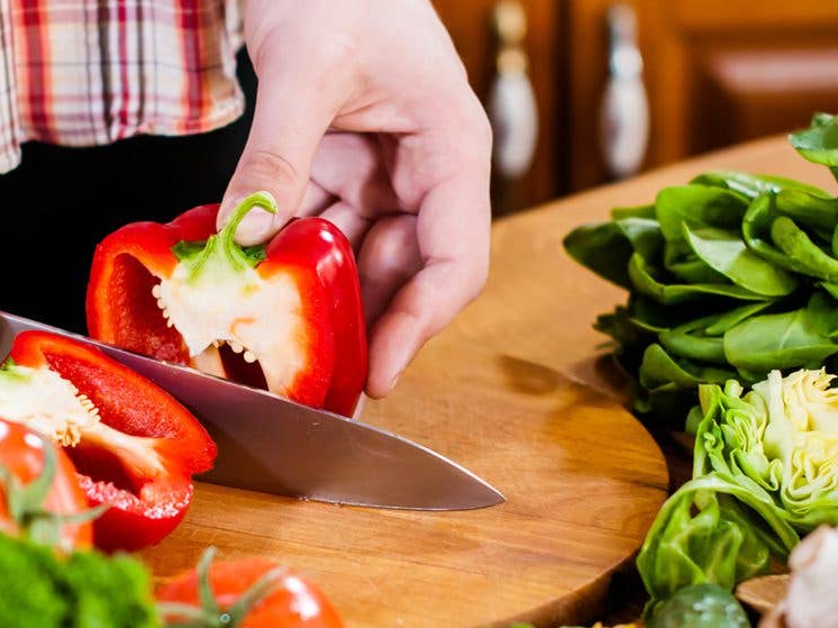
How far is pixel x=464, y=192 from me, looking through this camera?
[A] 166.8 centimetres
[B] 81.1 centimetres
[C] 39.5 centimetres
[D] 342.9 centimetres
Answer:
[B] 81.1 centimetres
Let me check the distance from the round wooden cutting board seen at x=462, y=553 to the red bell pepper half seen at x=91, y=430.
[A] 22.5 centimetres
[B] 12.7 centimetres
Answer:
[B] 12.7 centimetres
Which is the far one, pixel x=376, y=202 or the chef knife?
[A] the chef knife
[B] pixel x=376, y=202
Answer:
[B] pixel x=376, y=202
Depth of the red bell pepper half seen at x=91, y=430 from the viewer?
[A] 42.5 centimetres
[B] 71.3 centimetres
Answer:
[B] 71.3 centimetres
How far does the round wooden cutting board lie from the point of view of this shot?
[A] 42.4 centimetres
[B] 70.3 centimetres
Answer:
[B] 70.3 centimetres
